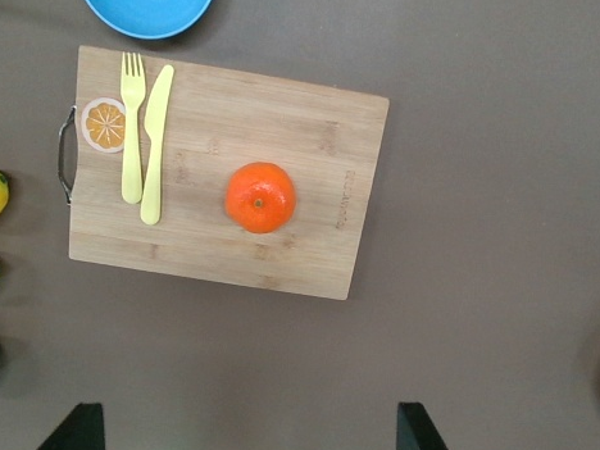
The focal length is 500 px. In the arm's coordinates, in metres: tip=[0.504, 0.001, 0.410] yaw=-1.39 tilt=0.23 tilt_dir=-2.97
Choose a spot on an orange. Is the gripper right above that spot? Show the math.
Orange: pixel (260, 195)
Going straight down, the gripper lands at: (272, 178)
Offset right in the picture ≈ -0.012 m
Offset up in the picture ≈ -0.014 m
Picture right, in the arm's axes = (cos(yaw), sin(yaw)) = (cos(-1.39), sin(-1.39)) = (0.180, -0.984)
Picture up, in the arm's axes = (-sin(yaw), cos(yaw)) = (0.984, 0.180)
Move = offset right × picture right + offset up × picture up = -0.012 × (0.180, -0.984) + (-0.014) × (0.984, 0.180) = (-0.016, 0.009) m
Goal = tip + move = (0.504, 0.001) + (-0.016, 0.009) = (0.488, 0.010) m
Length of the move = √((-0.016)² + 0.009²) = 0.018 m
Lined up (within 0.02 m)? 0.018 < 0.02, so yes
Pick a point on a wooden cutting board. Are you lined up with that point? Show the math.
Wooden cutting board: pixel (232, 118)
Going straight down, the gripper lands at: (272, 178)
Offset right in the picture ≈ -0.042 m
Offset up in the picture ≈ 0.056 m
Picture right, in the arm's axes = (cos(yaw), sin(yaw)) = (cos(-1.39), sin(-1.39)) = (0.180, -0.984)
Picture up, in the arm's axes = (-sin(yaw), cos(yaw)) = (0.984, 0.180)
Move = offset right × picture right + offset up × picture up = -0.042 × (0.180, -0.984) + 0.056 × (0.984, 0.180) = (0.048, 0.051) m
Goal = tip + move = (0.504, 0.001) + (0.048, 0.051) = (0.552, 0.052) m
Length of the move = √(0.048² + 0.051²) = 0.070 m
Lined up (within 0.02 m)? 0.070 ≥ 0.02, so no
